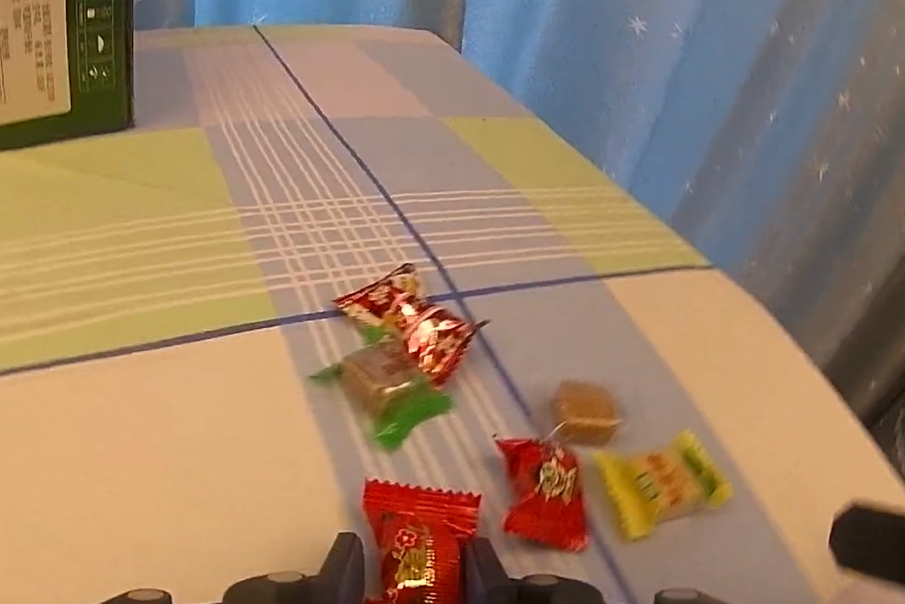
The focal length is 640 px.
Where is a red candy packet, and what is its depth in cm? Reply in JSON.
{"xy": [544, 471], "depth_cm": 18.5}
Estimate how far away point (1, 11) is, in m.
0.226
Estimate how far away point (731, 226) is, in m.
0.838
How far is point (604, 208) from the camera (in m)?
0.336
